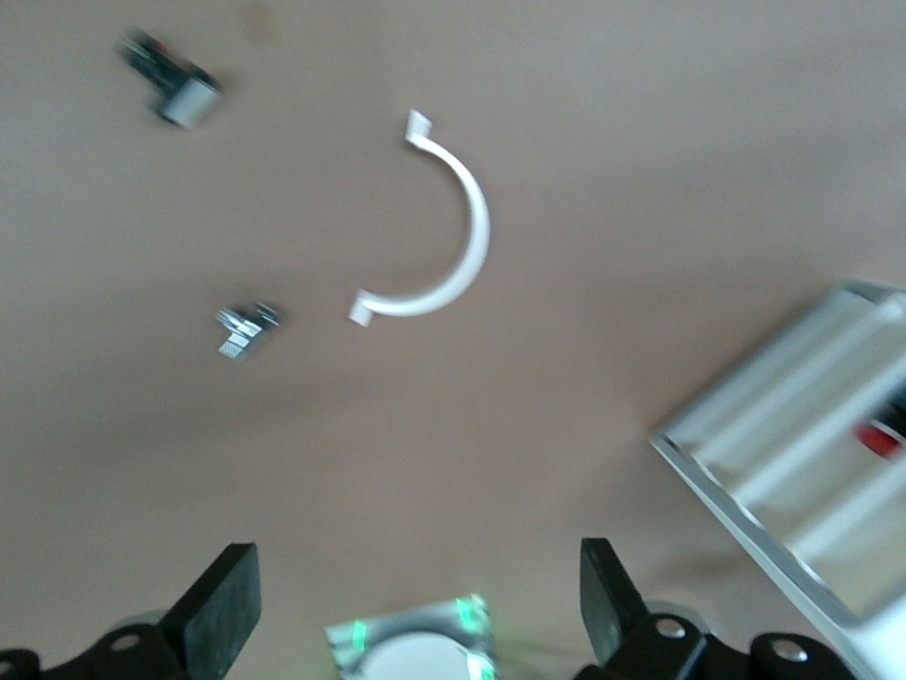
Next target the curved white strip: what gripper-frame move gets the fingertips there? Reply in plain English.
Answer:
7.3 cm to the left, 7.1 cm up and 36.2 cm forward in the hand's frame.
